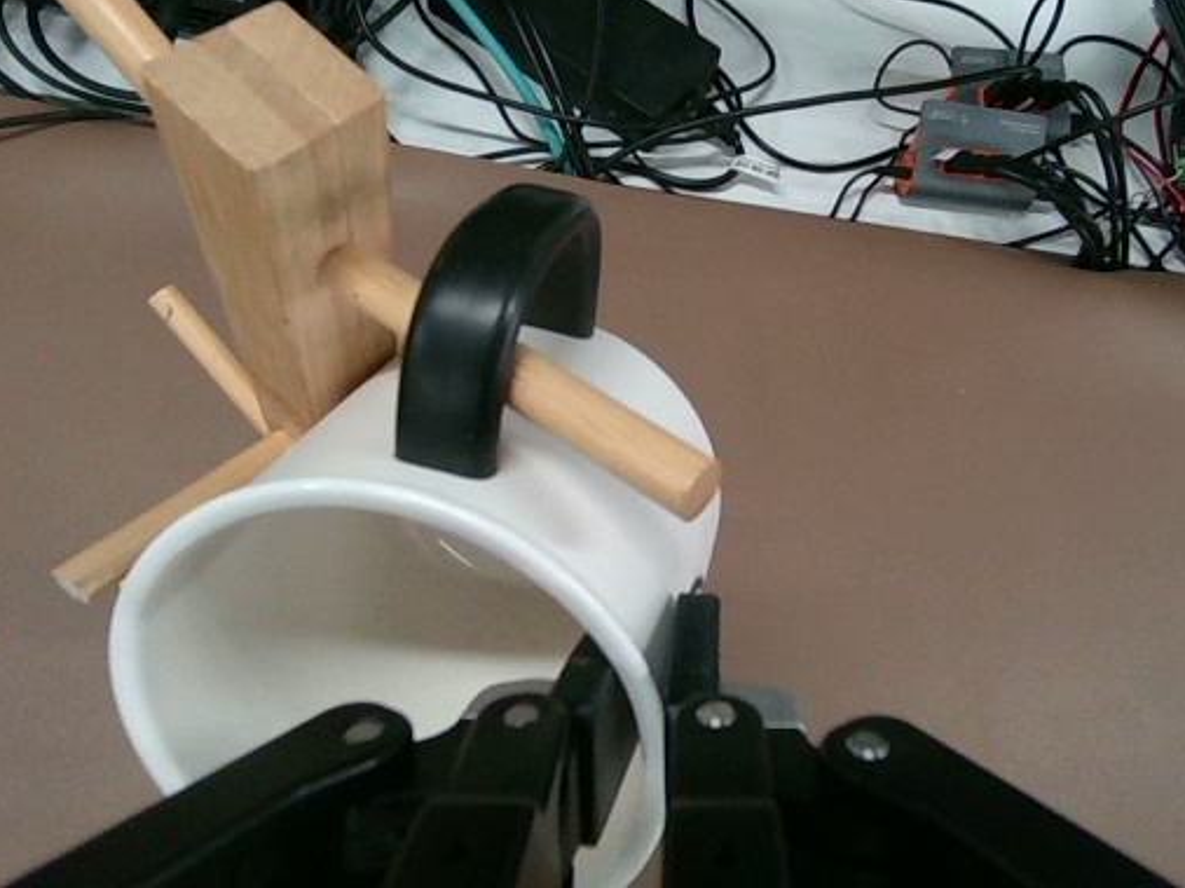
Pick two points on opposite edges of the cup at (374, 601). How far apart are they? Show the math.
Real size ≈ 8.5 cm
Edge pixels: (146, 552), (666, 665)
Size in pixels = sqrt((666 - 146)^2 + (665 - 552)^2) = 532 px
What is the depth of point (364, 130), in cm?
14.3
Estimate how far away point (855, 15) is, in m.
0.701
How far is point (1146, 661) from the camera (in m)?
0.504
